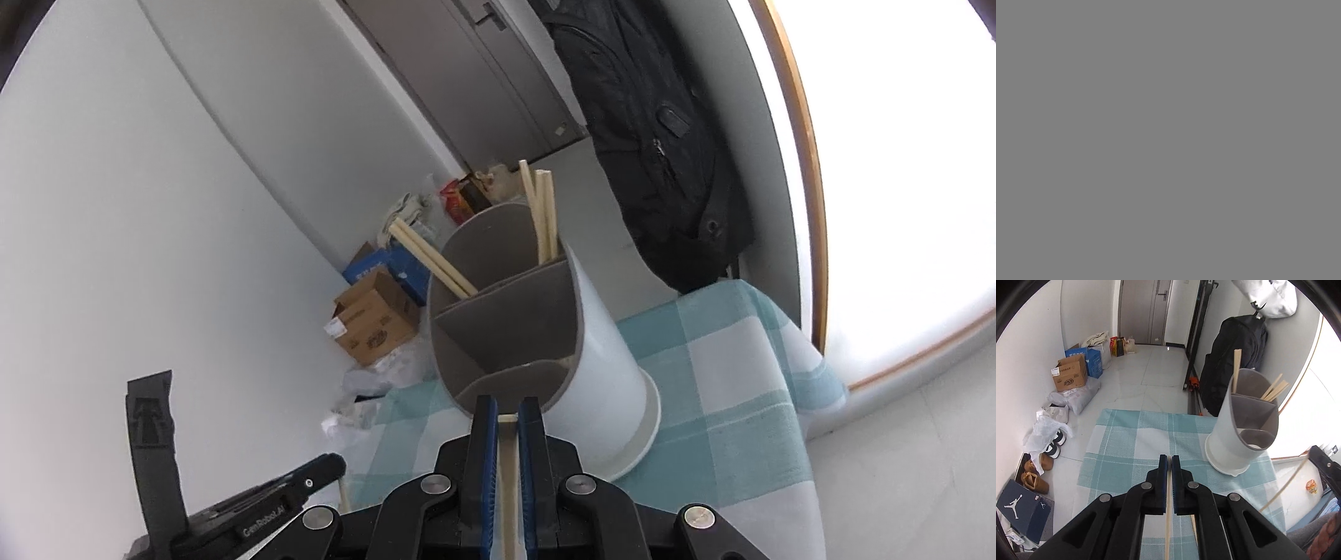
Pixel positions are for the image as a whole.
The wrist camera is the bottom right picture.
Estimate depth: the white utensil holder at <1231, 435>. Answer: 17.7 centimeters
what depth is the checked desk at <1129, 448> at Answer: 25.6 centimeters
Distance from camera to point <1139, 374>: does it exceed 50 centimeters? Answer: Yes
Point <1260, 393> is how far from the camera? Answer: 19.8 centimeters
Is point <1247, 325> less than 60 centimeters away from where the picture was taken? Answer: Yes
